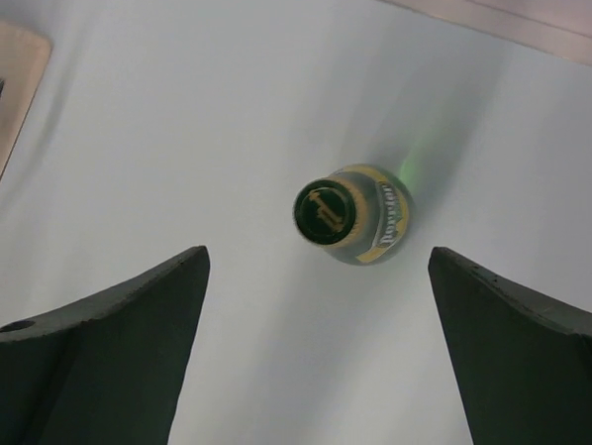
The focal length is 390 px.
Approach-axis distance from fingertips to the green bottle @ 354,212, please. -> ~1.1 cm
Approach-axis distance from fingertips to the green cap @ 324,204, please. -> ~1.5 cm
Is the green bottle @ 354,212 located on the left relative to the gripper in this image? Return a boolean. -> false
